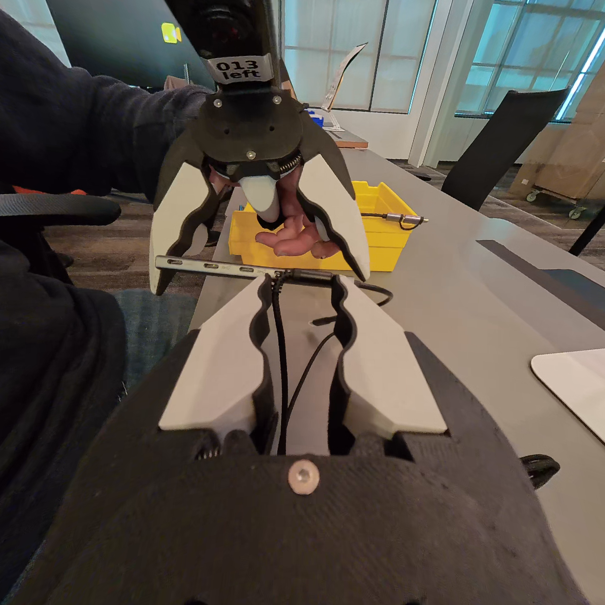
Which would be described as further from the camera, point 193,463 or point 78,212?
point 78,212

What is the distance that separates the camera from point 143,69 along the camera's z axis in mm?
2720

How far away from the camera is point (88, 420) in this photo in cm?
23.4

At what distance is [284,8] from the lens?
11.843 feet

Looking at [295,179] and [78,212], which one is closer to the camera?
[295,179]

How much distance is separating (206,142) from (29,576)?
0.20 metres

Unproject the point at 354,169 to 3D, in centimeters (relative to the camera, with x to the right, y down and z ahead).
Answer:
(23.9, -61.3, 116.8)

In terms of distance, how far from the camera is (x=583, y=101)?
2628mm

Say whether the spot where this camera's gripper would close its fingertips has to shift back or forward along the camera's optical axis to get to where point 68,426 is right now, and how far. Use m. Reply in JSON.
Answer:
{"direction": "forward", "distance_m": 0.071}

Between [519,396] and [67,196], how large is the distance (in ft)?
2.22

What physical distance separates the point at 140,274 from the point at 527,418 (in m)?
1.87

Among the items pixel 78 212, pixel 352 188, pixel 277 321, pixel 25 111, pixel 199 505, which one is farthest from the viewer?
pixel 78 212

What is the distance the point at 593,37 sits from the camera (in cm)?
385.5

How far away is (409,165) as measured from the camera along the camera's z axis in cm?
480.3

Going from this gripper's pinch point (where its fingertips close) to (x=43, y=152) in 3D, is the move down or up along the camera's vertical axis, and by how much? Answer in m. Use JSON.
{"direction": "up", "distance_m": 0.138}

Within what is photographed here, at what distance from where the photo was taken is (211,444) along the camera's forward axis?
6.3 cm

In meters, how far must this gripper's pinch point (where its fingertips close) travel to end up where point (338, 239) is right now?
0.04

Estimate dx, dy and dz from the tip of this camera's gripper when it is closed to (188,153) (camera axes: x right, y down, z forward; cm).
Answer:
(-7.9, -8.8, 2.3)

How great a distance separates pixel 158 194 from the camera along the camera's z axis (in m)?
0.17

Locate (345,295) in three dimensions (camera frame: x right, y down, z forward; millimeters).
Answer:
(19, -3, 114)

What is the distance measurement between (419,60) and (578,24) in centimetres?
222.5

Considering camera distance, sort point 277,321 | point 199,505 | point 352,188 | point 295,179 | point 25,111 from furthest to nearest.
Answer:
1. point 25,111
2. point 295,179
3. point 352,188
4. point 277,321
5. point 199,505

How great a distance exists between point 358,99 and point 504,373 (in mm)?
5414

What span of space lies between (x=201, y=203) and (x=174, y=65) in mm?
3787

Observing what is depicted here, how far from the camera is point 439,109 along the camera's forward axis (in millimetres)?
4205

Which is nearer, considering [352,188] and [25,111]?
[352,188]

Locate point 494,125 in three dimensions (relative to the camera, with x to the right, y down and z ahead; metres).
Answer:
(0.839, -0.776, 1.111)
